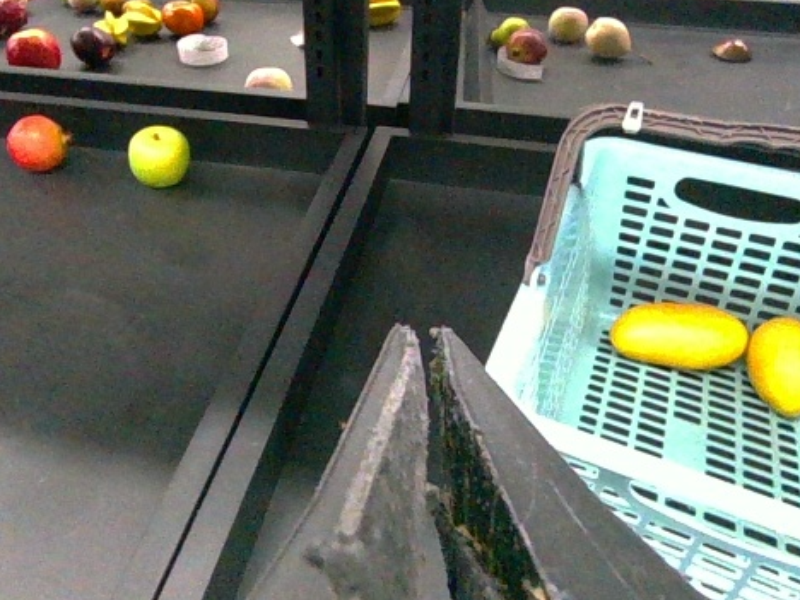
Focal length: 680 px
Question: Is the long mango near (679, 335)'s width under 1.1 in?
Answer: nope

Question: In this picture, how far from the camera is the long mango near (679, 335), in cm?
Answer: 61.8 cm

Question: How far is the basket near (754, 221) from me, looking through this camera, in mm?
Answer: 609 mm

